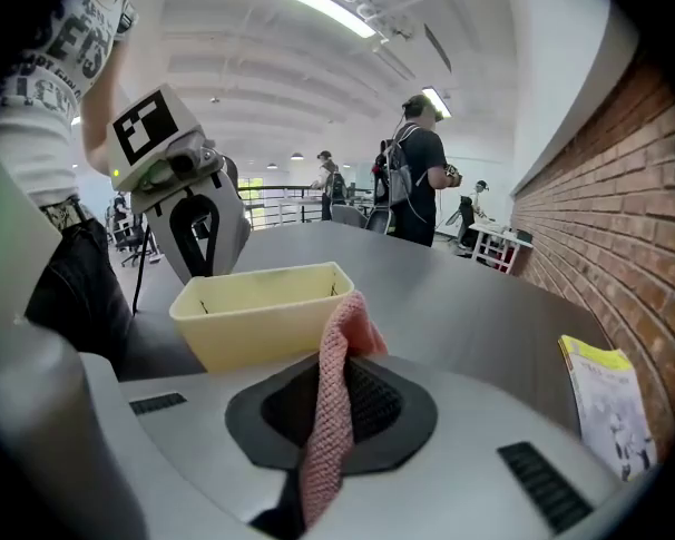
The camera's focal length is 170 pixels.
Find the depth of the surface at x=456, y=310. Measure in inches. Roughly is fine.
About 10 inches.
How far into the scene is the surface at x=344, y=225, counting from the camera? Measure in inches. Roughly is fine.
About 35 inches.
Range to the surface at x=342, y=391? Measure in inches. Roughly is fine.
About 3 inches.
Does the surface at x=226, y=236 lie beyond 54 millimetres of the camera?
Yes.
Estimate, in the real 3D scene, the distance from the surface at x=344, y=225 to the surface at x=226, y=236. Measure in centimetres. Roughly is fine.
About 80 centimetres.
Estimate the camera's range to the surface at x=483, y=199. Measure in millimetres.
About 3115 millimetres.
